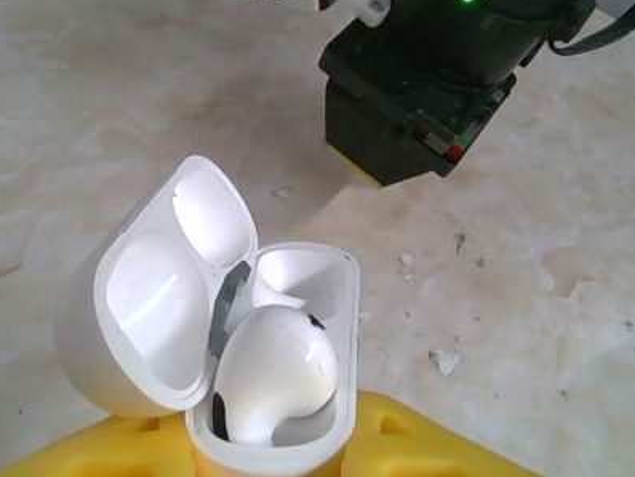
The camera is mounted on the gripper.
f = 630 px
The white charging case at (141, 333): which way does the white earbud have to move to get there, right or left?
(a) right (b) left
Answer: (b) left
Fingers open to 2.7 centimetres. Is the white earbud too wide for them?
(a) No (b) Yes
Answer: (a) No
